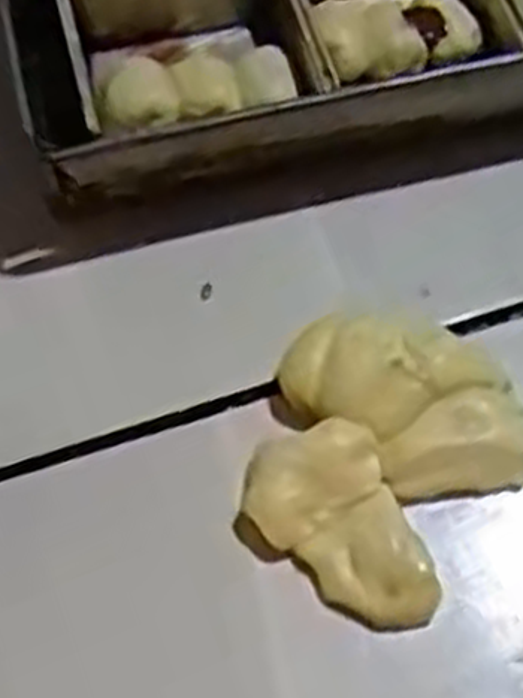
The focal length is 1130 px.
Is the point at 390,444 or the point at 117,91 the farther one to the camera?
the point at 117,91

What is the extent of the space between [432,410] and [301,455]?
0.056m

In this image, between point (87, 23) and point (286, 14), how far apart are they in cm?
9.9

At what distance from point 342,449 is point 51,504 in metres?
0.121

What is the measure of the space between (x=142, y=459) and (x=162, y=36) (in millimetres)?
218

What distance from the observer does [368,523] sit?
1.468 feet

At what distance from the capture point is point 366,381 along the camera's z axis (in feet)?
1.521

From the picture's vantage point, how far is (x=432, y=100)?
50.9 cm

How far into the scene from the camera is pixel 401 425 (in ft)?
1.510

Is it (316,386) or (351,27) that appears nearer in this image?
(316,386)

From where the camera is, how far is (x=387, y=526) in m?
0.442

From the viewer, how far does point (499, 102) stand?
1.707ft

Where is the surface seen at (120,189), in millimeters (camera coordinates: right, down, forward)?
(-64, -72, 513)

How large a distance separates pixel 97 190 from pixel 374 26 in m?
0.158

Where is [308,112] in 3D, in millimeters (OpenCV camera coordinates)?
(20, -104, 490)

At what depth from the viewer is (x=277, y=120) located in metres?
0.488

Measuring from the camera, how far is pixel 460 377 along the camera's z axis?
460 millimetres

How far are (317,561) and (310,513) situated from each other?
0.018 meters

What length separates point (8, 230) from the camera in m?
0.525

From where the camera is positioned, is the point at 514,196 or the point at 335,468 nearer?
the point at 335,468

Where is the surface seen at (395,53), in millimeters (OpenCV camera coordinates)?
(65, -146, 542)
